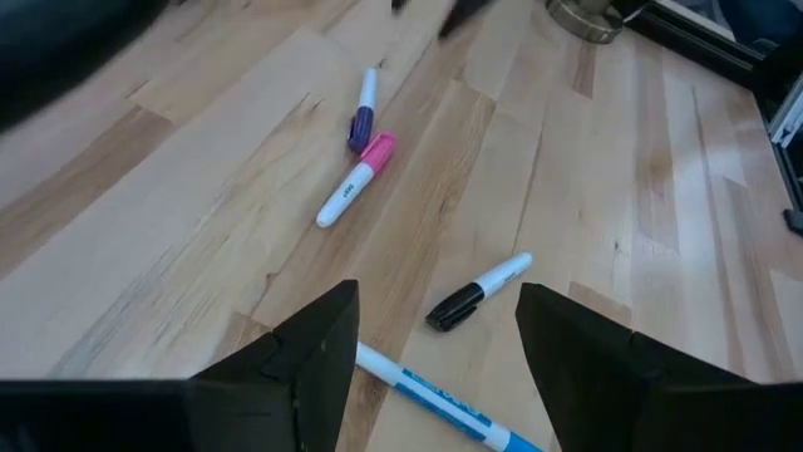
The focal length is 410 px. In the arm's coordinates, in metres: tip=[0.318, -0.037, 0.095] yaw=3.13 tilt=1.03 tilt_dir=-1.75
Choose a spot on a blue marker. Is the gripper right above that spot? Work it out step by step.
Blue marker: pixel (427, 396)
Going straight down, the gripper lands at: (368, 403)
Offset right in the picture ≈ 0.027 m
Offset up in the picture ≈ 0.003 m
Picture right, in the arm's axes = (cos(yaw), sin(yaw)) = (cos(3.13), sin(3.13)) = (-1.000, 0.012)
Picture up, in the arm's axes = (-sin(yaw), cos(yaw)) = (-0.012, -1.000)
Move = offset right × picture right + offset up × picture up = 0.027 × (-1.000, 0.012) + 0.003 × (-0.012, -1.000) = (-0.027, -0.003) m
Goal = tip + move = (0.318, -0.037) + (-0.027, -0.003) = (0.291, -0.040) m
Length of the move = √((-0.027)² + (-0.003)²) = 0.027 m
Lined up (within 0.02 m)? 0.027 ≥ 0.02, so no
